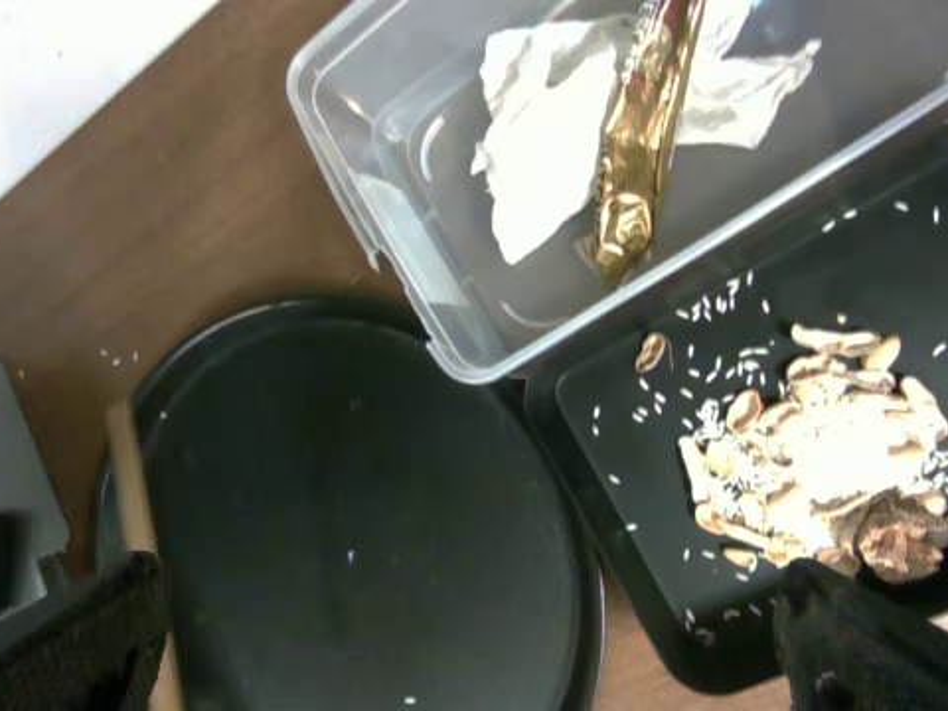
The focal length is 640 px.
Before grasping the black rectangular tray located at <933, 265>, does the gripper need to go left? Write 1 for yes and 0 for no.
0
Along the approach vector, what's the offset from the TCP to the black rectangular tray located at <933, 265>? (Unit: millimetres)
232
